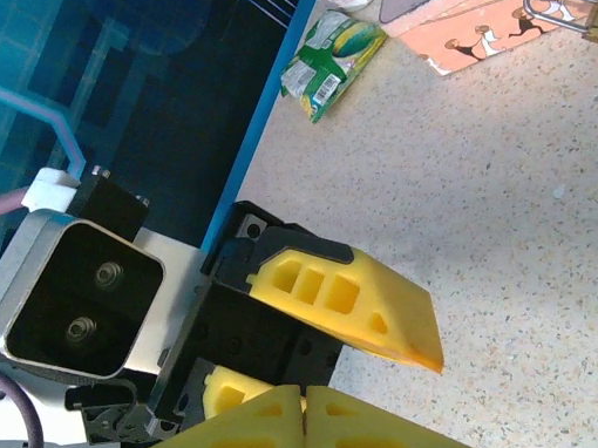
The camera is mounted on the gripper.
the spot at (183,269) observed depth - 18.1 centimetres
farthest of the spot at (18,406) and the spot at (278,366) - the spot at (18,406)
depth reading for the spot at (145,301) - 15.6 centimetres
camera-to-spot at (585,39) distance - 32.6 centimetres
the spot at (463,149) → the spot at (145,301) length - 32.0 centimetres
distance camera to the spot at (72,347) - 13.7 centimetres
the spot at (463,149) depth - 39.5 centimetres
